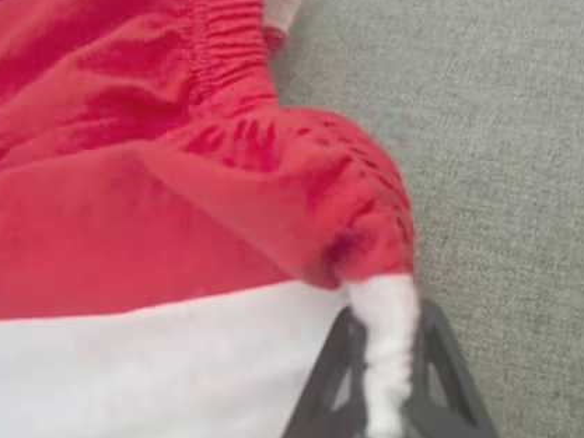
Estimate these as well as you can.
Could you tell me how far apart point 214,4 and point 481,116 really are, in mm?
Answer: 73 mm
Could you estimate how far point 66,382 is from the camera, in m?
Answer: 0.129 m
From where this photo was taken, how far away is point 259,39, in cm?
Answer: 17.6 cm
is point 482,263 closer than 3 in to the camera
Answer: No
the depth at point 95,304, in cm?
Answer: 13.8 cm
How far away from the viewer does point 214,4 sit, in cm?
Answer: 18.2 cm
